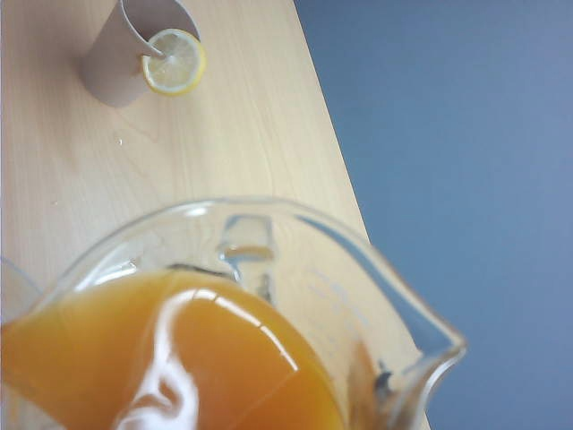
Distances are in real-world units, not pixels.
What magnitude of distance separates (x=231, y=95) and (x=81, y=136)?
22.6 cm

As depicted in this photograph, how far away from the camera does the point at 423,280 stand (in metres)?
0.619

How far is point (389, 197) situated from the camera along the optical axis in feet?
2.150

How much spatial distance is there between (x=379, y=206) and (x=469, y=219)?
14.1cm

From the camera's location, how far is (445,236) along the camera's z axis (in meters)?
0.600

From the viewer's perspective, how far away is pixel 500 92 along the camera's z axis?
557 millimetres

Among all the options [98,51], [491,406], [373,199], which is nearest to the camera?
[98,51]

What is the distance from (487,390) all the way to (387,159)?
363 mm

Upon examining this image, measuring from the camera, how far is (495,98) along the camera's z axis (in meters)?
0.561

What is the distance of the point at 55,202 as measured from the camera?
0.309 m

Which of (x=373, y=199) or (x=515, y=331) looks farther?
(x=373, y=199)

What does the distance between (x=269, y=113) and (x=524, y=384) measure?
0.500 meters

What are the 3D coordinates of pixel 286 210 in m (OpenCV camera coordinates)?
(-0.006, -0.005, 0.520)

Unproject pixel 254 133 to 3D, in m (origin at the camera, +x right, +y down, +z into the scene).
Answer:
(-0.049, -0.106, 0.536)

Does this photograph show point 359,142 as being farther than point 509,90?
Yes

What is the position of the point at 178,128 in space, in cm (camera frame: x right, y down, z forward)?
(-12.0, -9.1, 43.4)

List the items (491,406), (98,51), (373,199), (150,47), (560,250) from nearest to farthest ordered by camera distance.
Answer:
(150,47) < (98,51) < (560,250) < (491,406) < (373,199)

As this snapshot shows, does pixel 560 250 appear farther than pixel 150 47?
Yes

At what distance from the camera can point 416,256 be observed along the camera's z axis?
0.627 meters

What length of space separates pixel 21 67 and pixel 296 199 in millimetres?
333

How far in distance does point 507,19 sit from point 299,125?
1.044 feet

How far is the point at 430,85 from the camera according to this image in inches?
24.31

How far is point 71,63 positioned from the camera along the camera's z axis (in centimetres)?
36.3
